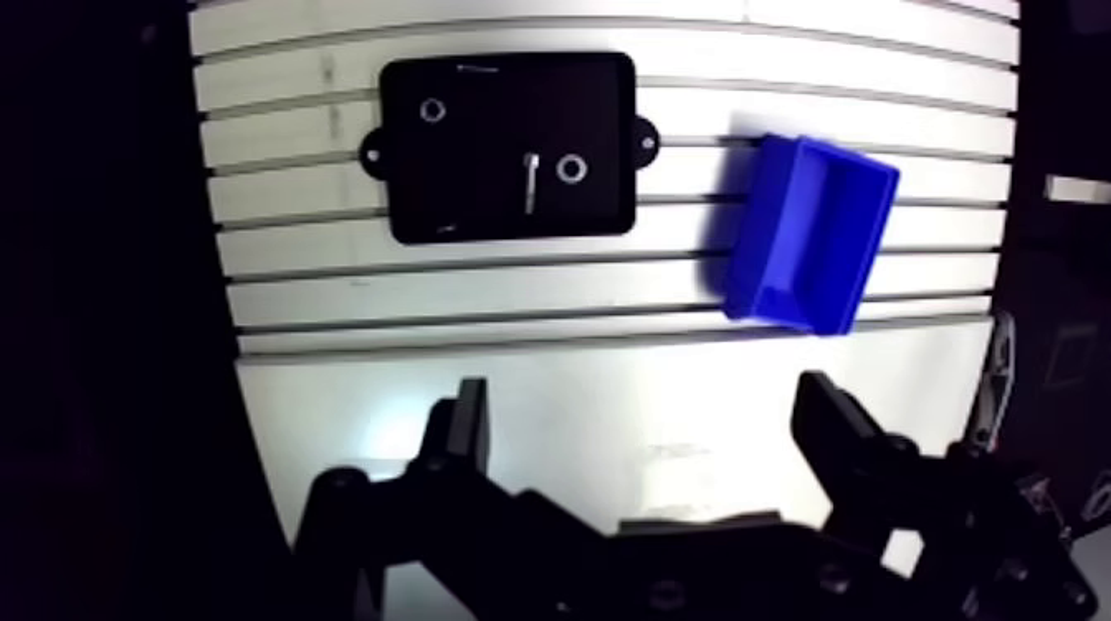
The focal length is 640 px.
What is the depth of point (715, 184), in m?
0.52
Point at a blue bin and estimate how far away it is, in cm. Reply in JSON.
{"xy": [809, 233], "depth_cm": 53.9}
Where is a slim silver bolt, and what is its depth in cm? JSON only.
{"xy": [529, 180], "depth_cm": 50.1}
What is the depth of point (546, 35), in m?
0.47
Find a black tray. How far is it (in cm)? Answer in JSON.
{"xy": [503, 99], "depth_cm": 48.1}
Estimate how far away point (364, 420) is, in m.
0.57
